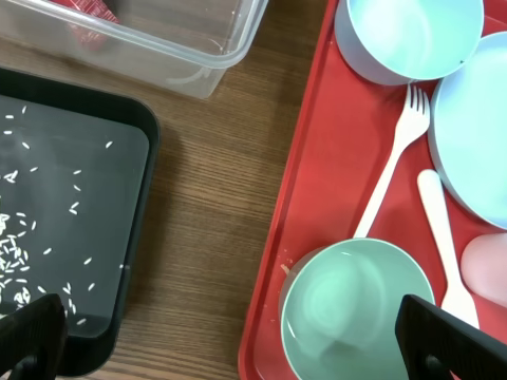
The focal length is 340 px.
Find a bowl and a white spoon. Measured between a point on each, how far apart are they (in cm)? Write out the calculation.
Bowl: pixel (408, 40), depth ≈ 31.1 cm
White spoon: pixel (457, 305), depth ≈ 30.0 cm
Offset across the image ≈ 24.2 cm
Depth offset = 31.1 - 30.0 = 1.1 cm
Total distance = √(offset across the image² + depth offset²) = √(24.2² + 1.1²) = 24.2 cm
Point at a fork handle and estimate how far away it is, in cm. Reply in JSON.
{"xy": [373, 207], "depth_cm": 29.2}
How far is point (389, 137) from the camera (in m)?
0.306
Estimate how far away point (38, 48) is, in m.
0.261
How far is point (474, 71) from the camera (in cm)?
32.0
